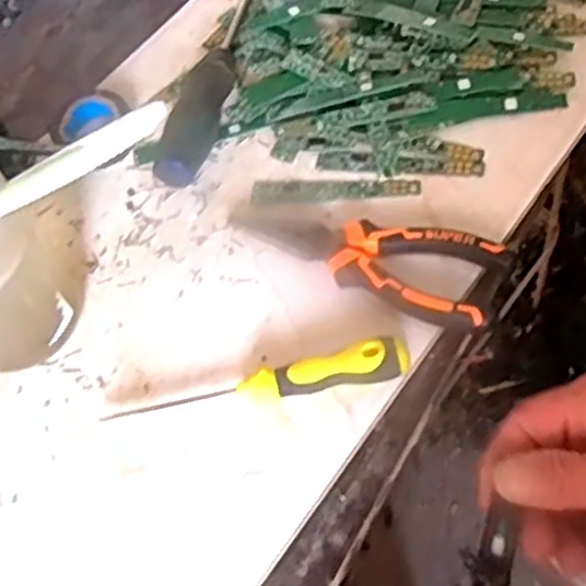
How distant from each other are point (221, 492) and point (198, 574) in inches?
1.50

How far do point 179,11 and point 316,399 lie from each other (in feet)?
1.033

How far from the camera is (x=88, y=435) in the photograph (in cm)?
39.9

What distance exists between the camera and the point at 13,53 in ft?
1.899

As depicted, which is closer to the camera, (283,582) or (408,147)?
(283,582)

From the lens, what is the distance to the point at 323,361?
15.05 inches

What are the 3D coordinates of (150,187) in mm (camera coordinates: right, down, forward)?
(-87, -64, 479)

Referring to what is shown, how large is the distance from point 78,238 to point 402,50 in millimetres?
231

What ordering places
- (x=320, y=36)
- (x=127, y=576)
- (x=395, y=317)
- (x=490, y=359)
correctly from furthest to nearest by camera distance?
(x=490, y=359)
(x=320, y=36)
(x=395, y=317)
(x=127, y=576)

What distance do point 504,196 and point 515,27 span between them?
12.7 centimetres

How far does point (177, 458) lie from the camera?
388 mm

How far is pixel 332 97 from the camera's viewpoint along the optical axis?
18.85 inches

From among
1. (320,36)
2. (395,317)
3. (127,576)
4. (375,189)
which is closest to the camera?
(127,576)

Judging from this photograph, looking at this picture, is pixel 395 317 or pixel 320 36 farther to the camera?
pixel 320 36

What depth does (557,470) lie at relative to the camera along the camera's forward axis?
1.061 ft

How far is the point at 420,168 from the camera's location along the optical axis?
453mm

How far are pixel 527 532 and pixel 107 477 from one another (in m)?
0.199

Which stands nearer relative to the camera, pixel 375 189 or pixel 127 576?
pixel 127 576

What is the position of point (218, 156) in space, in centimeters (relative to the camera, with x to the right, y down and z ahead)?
(-4.6, -8.4, 48.2)

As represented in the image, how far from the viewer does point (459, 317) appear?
38.8cm

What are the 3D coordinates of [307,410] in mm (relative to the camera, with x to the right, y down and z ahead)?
(7, 58, 390)

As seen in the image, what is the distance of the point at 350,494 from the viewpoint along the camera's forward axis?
0.377 m

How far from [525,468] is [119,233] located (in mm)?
265
